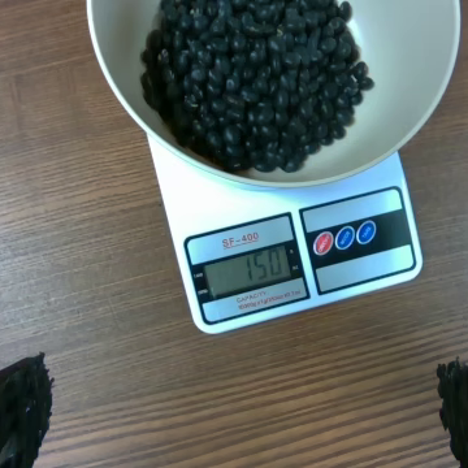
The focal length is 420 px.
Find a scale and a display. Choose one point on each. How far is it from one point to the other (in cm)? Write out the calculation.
Scale: at (287, 248), depth ≈ 26.3 cm
Display: at (256, 268), depth ≈ 26.1 cm
Difference across the image ≈ 2.3 cm
Depth difference = 26.3 − 26.1 = 0.2 cm
Distance = √(difference across the image² + depth difference²) = √(2.3² + 0.2²) = 2.3 cm
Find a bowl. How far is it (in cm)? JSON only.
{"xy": [406, 30], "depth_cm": 22.6}
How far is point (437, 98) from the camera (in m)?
0.188
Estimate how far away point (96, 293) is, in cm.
26.9
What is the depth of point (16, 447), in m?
0.083
